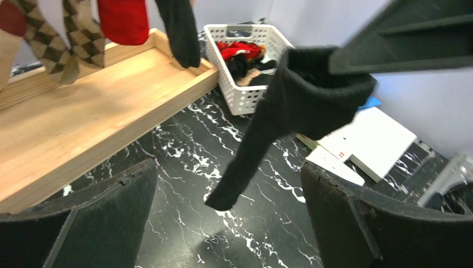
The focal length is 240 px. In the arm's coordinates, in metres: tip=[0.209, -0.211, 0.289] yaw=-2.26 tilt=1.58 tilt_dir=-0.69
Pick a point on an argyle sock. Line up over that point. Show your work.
Argyle sock: pixel (43, 39)
Spot straight below the gripper: (196, 266)
Offset right in the image ≈ -0.297 m
Offset up in the image ≈ 0.306 m
Image right, in the arm's axes = (cos(yaw), sin(yaw)) = (cos(-2.26), sin(-2.26)) = (-0.636, -0.772)
Image up, in the arm's axes = (-sin(yaw), cos(yaw)) = (0.772, -0.636)
Move = offset right * image right + offset up * image up = -0.297 * (-0.636, -0.772) + 0.306 * (0.772, -0.636) = (0.425, 0.035) m
Target = tip + move = (0.209, -0.211) + (0.425, 0.035) = (0.634, -0.176) m
Length of the move = sqrt(0.425^2 + 0.035^2) = 0.426 m
Lined up before the move (within 0.02 m)? 0.426 >= 0.02, so no
